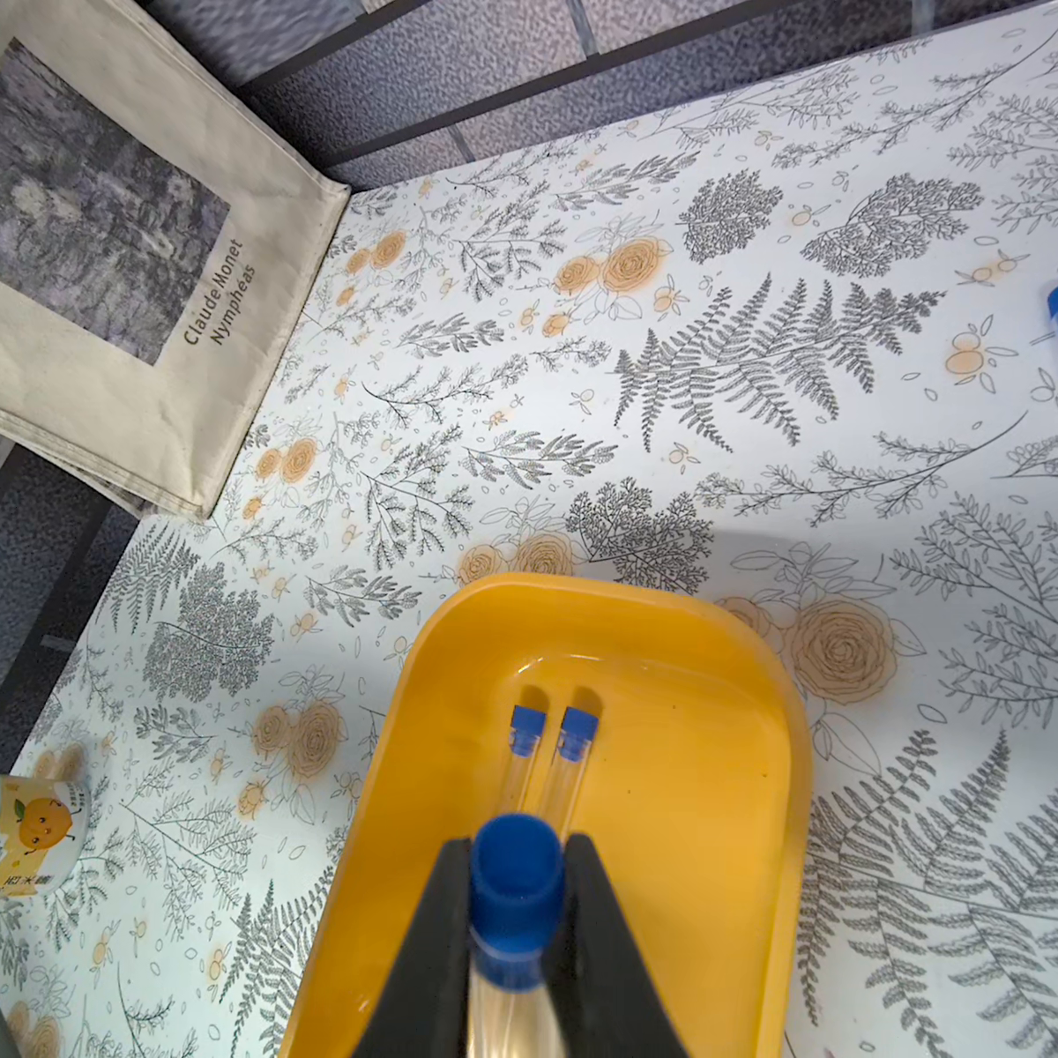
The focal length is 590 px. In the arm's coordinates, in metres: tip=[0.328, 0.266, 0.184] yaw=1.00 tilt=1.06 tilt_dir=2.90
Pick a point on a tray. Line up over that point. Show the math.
Tray: pixel (689, 807)
Spot straight below the gripper: (737, 884)
Error right in the image ≈ -0.015 m
Error up in the image ≈ 0.026 m
Image right, in the arm's axes = (cos(yaw), sin(yaw)) = (cos(1.00), sin(1.00)) = (0.540, 0.841)
Image up, in the arm's axes = (-sin(yaw), cos(yaw)) = (-0.841, 0.540)
Move = error right × image right + error up × image up = -0.015 × (0.540, 0.841) + 0.026 × (-0.841, 0.540) = (-0.030, 0.001) m
Goal = tip + move = (0.328, 0.266) + (-0.030, 0.001) = (0.298, 0.267) m
Distance to move = √((-0.030)² + 0.001²) = 0.030 m
Lined up already (within 0.02 m)? 0.030 ≥ 0.02, so no
